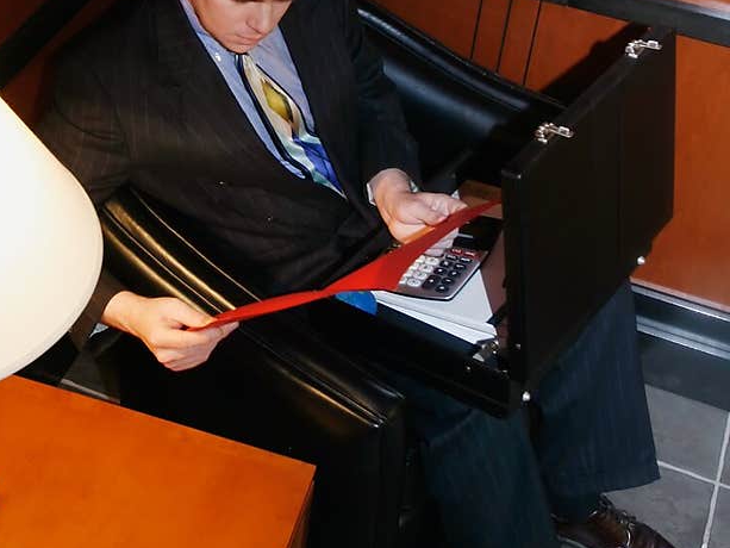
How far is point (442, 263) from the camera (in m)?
2.28
